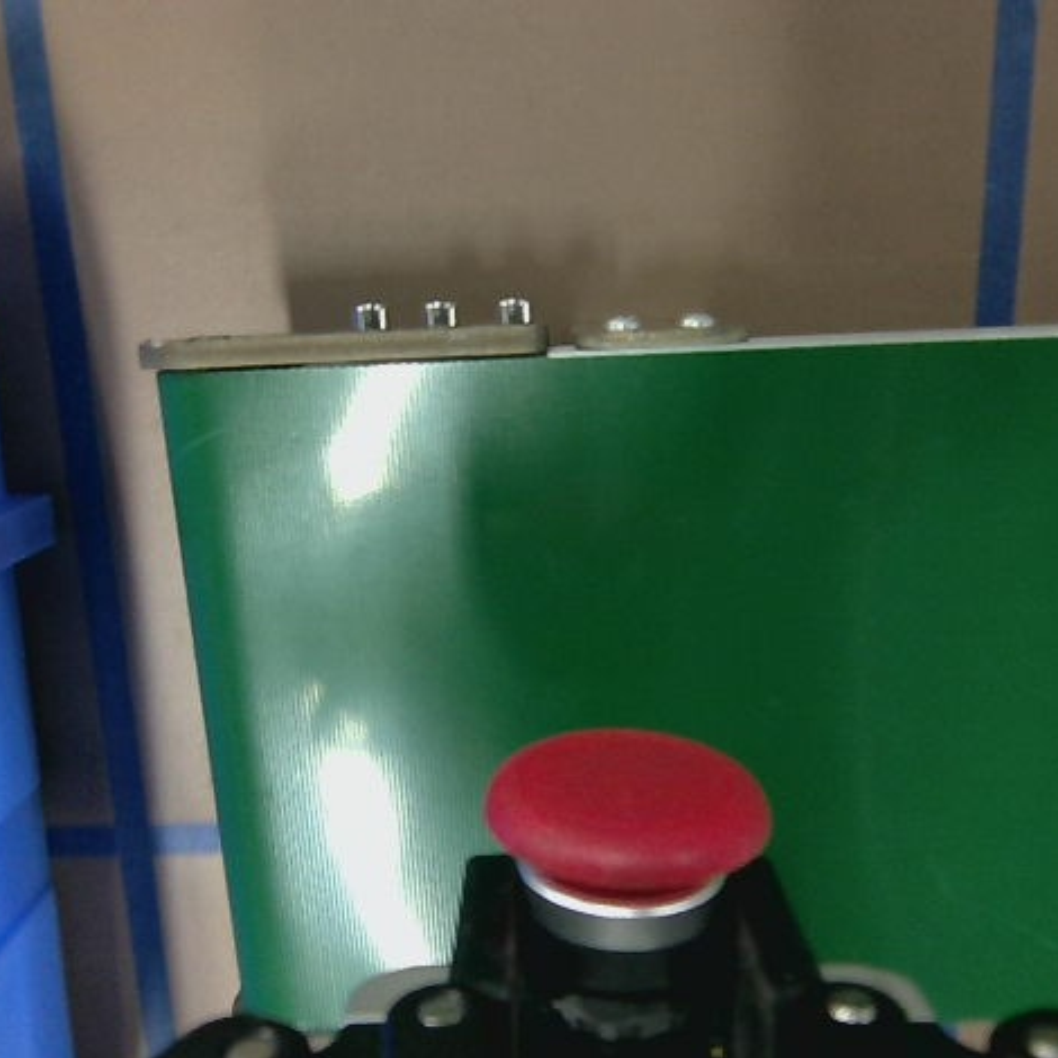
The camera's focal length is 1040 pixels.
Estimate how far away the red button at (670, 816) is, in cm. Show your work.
Real size ≈ 4.0 cm
Edge pixels: (487, 816), (770, 816)
Size in the image = 770 − 487 = 283 px
Depth = focal length × real size ÷ size in the image = 1040 × 4.0 ÷ 283 = 14.7 cm
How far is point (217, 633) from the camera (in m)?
0.218
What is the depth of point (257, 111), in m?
0.257
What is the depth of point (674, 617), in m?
0.215
